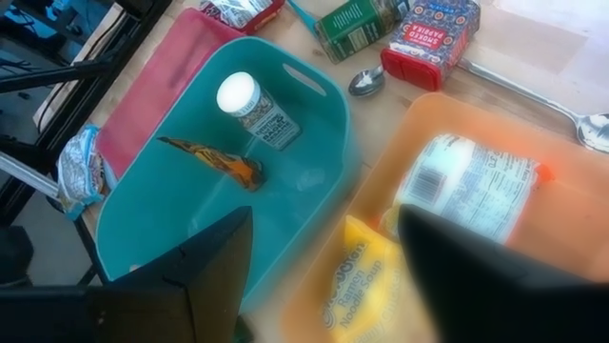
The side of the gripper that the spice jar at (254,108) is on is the left.
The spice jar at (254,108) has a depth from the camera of 12 in.
